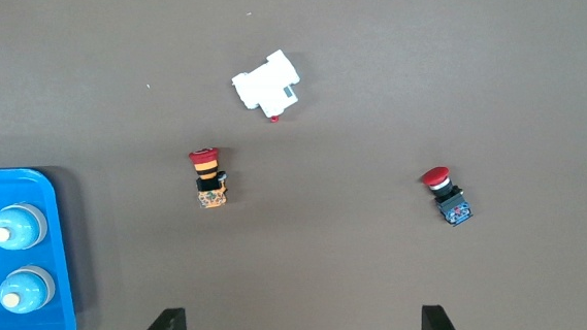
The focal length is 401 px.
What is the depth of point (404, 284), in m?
0.592
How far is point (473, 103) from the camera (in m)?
0.547
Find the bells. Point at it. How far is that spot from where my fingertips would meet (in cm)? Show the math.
Where the fingertips would meet: pixel (304, 313), depth ≈ 16.4 cm
Bells: pixel (18, 226), depth ≈ 52.9 cm
Ahead = object depth - fingertip depth = 52.9 - 16.4 = 36.5 cm
Right of the fingertips ≈ -40.6 cm
Down from the fingertips ≈ 1.8 cm
Straight-line distance = sqrt(ahead^2 + right^2 + down^2) = sqrt(36.5^2 + (-40.6)^2 + 1.8^2) = 54.6 cm
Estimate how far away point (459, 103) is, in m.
0.547
